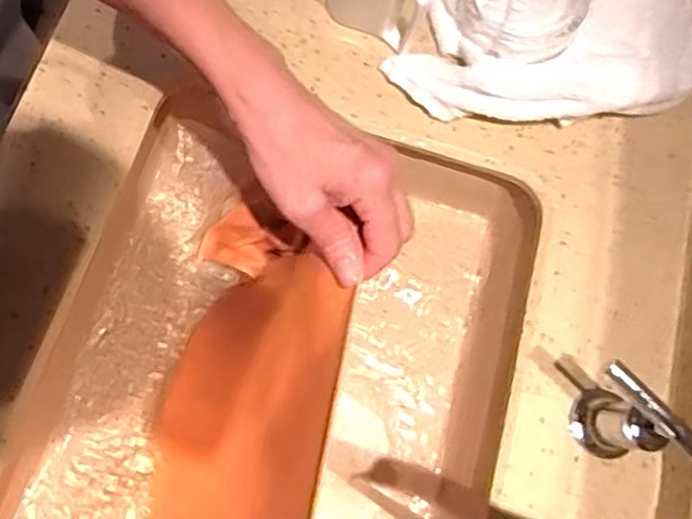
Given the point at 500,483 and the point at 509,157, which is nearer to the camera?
the point at 500,483

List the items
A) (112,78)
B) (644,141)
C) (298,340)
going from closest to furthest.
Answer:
(298,340), (112,78), (644,141)

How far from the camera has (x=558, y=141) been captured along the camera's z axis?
573 millimetres

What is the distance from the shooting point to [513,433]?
518 millimetres

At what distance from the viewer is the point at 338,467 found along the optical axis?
603 millimetres

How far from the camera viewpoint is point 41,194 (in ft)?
1.647

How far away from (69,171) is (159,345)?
0.619 feet

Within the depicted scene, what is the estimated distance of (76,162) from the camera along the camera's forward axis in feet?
1.676

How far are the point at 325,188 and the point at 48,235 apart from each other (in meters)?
0.263

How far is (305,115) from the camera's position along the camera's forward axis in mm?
366

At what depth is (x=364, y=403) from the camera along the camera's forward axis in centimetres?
61.4

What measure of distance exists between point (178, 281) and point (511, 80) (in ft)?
1.175

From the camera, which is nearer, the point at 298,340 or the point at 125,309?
the point at 298,340

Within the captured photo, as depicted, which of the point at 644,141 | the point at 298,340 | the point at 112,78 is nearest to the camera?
the point at 298,340

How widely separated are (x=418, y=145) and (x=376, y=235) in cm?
20.6

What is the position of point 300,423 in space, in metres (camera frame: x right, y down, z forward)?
(-0.034, 0.117, 0.470)

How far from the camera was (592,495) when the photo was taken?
518 mm

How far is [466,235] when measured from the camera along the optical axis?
0.662 metres

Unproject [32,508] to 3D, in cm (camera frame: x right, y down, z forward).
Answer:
(-27.6, 21.8, 55.4)

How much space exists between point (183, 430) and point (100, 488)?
0.295 ft

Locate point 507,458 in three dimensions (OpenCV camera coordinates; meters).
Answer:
(0.119, 0.148, 0.510)

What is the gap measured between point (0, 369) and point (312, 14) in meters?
0.403

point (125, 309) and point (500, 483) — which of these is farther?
point (125, 309)
